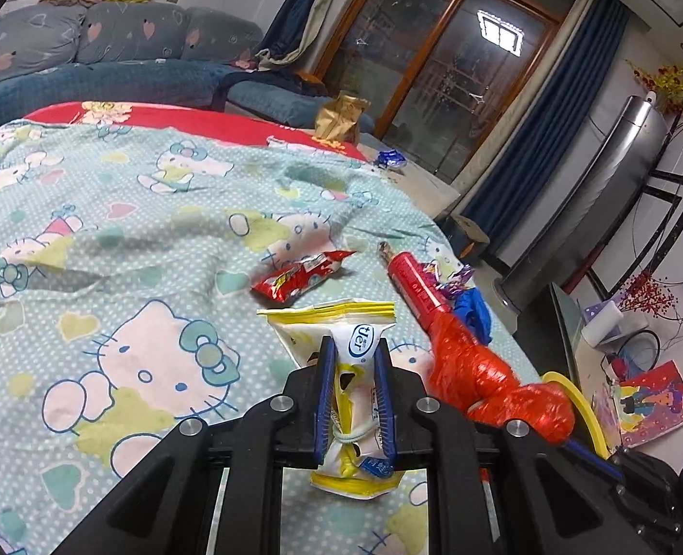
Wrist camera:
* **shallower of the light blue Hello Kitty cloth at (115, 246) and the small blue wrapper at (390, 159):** light blue Hello Kitty cloth
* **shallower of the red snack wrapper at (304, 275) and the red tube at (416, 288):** red snack wrapper
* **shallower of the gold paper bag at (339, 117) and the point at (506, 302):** gold paper bag at (339, 117)
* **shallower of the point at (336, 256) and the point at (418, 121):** point at (336, 256)
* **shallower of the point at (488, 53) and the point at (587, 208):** point at (587, 208)
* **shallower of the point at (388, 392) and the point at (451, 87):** point at (388, 392)
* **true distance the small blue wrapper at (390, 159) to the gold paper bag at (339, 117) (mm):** 389
